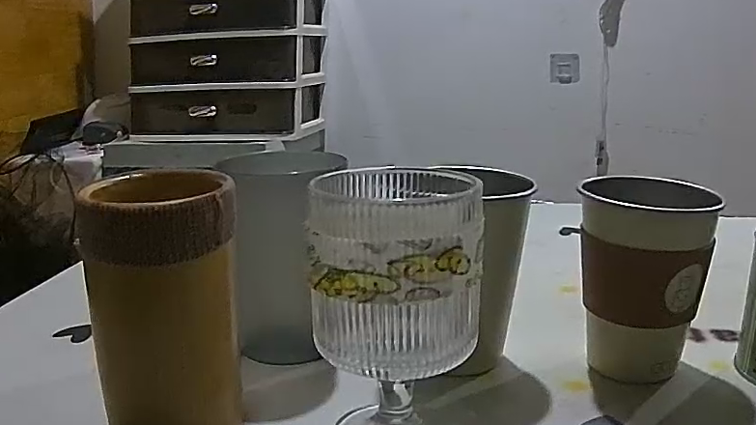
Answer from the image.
To drag the bamboo cup seen at (159, 306) toward the centre of the photo, which way should it be pulled, left or right? right
Which is nearer the right edge of the frame, the frosted tumbler or the sleeved cup seen at (647, 287)? the sleeved cup
If the column index for the goblet were accidentally copied from the bamboo cup seen at (159, 306), would it be too large or too small, with columns numbered left to right? too small
In a Cartesian frame with y pointing up over the image, would subtracting the y of the goblet from the y of the frosted tumbler give a negative or positive number? positive
Ranking the objects by how close they appear to the image's bottom edge, closest first, does the frosted tumbler rank above the goblet? no
